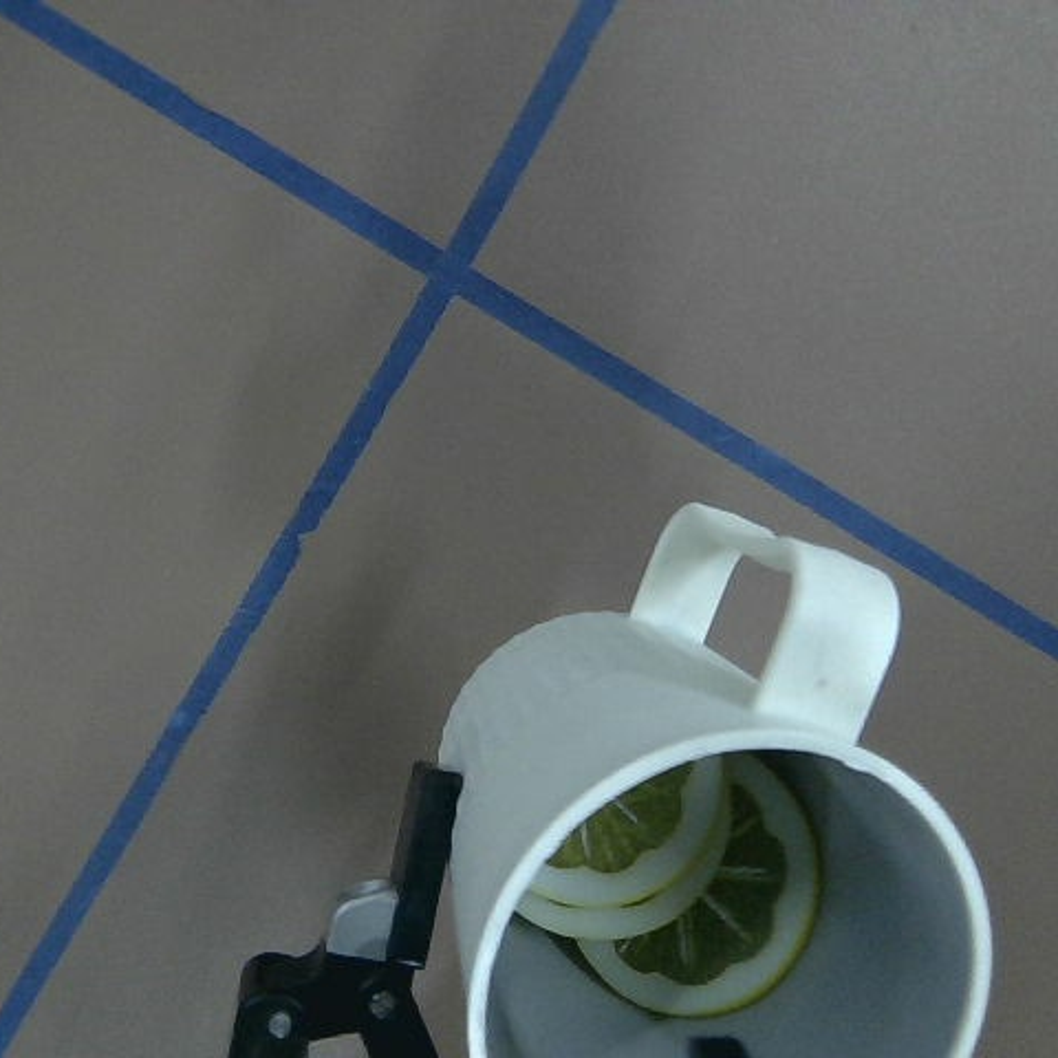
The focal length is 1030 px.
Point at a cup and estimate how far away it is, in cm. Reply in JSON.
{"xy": [594, 704], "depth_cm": 18.5}
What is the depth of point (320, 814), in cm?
38.2
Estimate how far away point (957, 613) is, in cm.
36.7
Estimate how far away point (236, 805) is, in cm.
38.1
